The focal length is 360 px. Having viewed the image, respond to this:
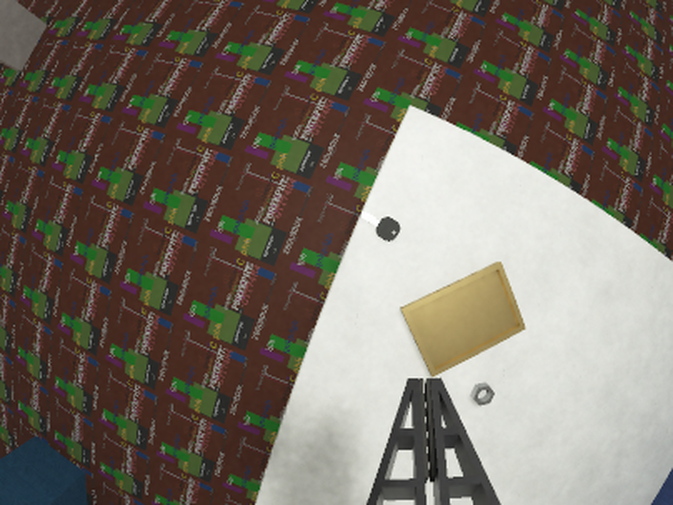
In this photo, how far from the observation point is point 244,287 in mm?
1149

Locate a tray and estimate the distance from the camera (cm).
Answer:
(463, 319), 40.4 cm

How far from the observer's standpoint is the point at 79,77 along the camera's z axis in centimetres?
120.4

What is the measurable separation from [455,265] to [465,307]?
2.05 inches

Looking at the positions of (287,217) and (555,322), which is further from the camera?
(287,217)

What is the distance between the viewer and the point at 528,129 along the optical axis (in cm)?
111.2

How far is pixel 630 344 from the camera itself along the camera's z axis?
393 millimetres

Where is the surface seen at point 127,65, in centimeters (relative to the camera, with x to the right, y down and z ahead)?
(-89.6, -78.2, 119.0)

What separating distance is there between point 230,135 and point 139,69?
0.573 meters

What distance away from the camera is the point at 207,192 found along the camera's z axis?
1160 millimetres

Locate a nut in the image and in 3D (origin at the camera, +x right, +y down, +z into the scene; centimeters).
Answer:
(483, 399), at (18.4, 18.6, 39.7)

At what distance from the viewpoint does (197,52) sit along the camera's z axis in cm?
117.4

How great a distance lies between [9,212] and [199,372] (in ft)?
4.156

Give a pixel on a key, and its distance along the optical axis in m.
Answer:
(383, 227), 0.409 m

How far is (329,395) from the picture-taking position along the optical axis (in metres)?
0.413

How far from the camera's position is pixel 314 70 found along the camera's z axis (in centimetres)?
115.1

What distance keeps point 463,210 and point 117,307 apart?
127.1 cm

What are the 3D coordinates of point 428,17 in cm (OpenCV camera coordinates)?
(30.6, -91.1, 113.6)
